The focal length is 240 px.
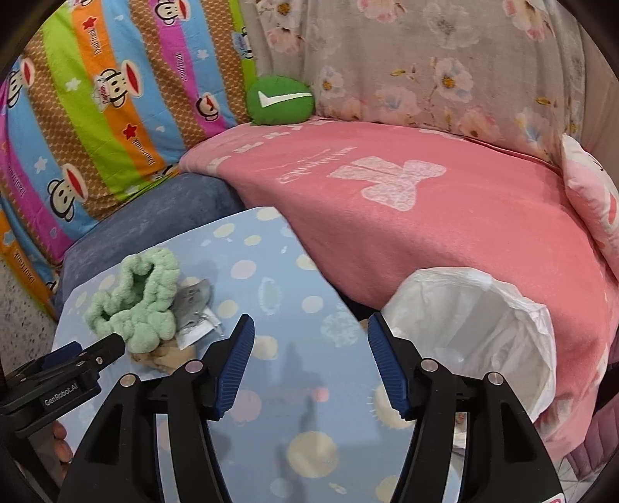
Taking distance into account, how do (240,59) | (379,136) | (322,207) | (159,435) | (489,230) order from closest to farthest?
(159,435) → (489,230) → (322,207) → (379,136) → (240,59)

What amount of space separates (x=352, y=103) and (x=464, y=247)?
95.9 cm

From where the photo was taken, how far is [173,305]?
334mm

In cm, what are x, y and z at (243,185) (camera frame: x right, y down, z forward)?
(-19.9, -21.8, 66.4)

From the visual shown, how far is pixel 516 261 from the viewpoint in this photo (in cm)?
27.6

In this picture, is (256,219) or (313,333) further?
(256,219)

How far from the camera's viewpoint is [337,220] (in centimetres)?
46.1

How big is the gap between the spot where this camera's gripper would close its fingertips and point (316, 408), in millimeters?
154

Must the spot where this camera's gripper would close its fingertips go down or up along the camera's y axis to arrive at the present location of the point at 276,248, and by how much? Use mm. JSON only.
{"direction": "up", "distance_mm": 57}

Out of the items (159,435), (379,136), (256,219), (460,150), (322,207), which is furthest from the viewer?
(379,136)

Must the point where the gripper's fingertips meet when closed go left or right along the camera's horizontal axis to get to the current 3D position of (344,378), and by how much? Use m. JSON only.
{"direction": "right", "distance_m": 0.036}

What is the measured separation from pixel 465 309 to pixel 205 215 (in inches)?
30.09

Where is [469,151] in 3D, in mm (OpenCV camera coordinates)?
(518, -356, 598)

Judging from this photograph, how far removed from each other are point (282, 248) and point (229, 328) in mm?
177

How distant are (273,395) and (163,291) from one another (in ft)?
0.618

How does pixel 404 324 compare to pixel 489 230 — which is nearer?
pixel 404 324

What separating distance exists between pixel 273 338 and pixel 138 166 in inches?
38.02

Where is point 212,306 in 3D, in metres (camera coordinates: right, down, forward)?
(-0.152, 0.071, 0.343)

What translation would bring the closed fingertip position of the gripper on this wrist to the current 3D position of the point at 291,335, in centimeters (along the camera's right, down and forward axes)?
(-2.6, 5.9, 16.7)

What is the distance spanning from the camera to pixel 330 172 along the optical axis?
0.542 m

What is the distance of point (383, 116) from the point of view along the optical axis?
2.942 feet

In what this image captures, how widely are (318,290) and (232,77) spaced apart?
46.37 inches

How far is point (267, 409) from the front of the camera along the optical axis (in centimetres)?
22.6

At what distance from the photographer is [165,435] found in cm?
19.5

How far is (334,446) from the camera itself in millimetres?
188

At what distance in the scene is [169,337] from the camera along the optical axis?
0.829 feet

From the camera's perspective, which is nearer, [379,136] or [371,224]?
[371,224]
